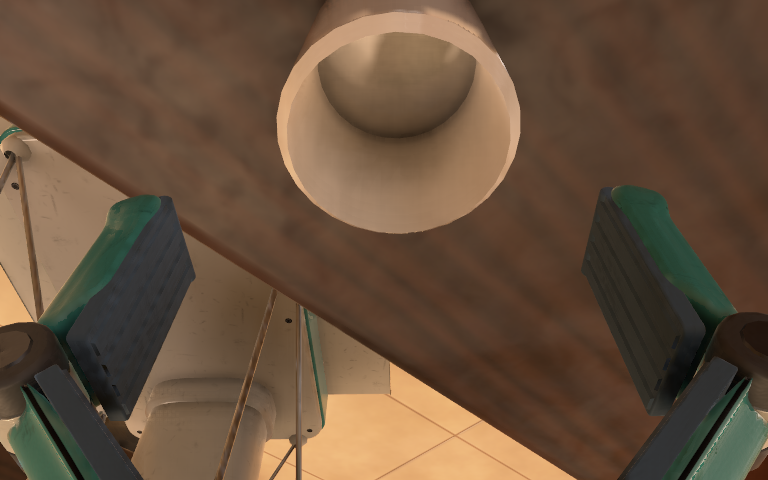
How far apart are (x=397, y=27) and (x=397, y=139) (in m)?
0.10

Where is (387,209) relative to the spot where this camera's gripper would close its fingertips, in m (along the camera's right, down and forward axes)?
(0.001, -0.010, 0.080)

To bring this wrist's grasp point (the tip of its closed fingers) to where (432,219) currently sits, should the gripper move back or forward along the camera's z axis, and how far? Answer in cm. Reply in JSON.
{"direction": "forward", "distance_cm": 7.1}

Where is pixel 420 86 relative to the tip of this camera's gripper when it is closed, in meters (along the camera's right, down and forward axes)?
(0.015, -0.063, 0.105)

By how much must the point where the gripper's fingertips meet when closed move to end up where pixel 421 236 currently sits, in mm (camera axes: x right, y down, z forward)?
(19, 0, 158)

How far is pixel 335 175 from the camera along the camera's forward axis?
21.8cm

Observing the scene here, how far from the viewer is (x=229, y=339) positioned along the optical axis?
2.394 feet

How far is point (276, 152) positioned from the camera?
0.27 metres

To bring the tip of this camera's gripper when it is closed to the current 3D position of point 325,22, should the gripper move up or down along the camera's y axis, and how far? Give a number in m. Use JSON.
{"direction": "up", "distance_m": 0.068}

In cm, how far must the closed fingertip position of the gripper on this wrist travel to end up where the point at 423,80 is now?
12.3

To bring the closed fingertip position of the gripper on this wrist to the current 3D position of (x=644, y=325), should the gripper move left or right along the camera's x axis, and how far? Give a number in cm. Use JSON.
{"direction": "right", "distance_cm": 4.8}

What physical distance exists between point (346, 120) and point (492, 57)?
9.5 centimetres

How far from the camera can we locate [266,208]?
285 mm

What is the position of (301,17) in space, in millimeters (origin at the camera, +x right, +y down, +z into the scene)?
(-33, -89, 228)

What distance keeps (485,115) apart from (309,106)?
0.07 meters

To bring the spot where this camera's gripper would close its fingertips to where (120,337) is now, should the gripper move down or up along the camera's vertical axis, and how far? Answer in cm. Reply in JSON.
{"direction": "down", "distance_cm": 2.0}

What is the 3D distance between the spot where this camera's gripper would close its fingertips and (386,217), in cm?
7.6

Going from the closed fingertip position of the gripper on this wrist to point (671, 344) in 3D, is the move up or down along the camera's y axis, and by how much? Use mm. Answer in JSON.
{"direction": "down", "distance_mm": 20}

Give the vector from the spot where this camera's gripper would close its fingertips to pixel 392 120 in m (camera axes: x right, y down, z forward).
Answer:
(0.003, -0.051, 0.115)

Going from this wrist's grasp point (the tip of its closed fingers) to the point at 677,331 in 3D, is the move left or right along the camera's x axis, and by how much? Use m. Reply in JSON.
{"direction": "right", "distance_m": 0.049}
